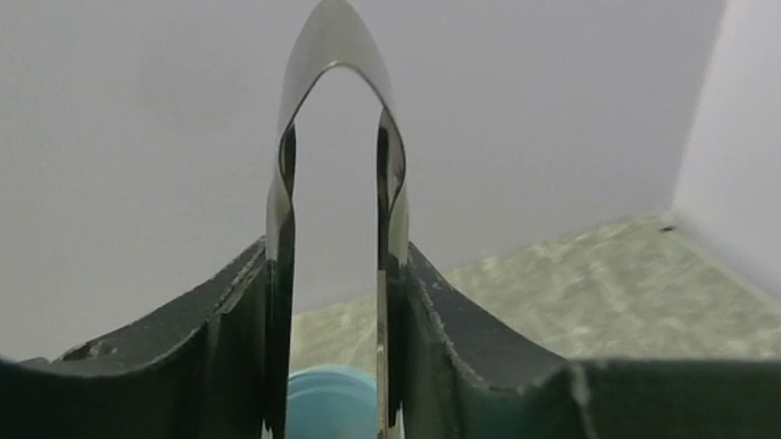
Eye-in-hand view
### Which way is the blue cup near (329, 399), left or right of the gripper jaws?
left

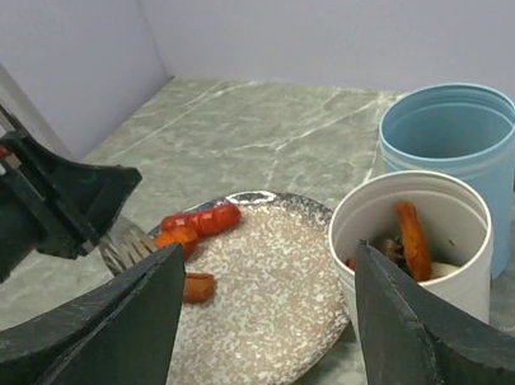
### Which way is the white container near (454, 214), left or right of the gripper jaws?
right

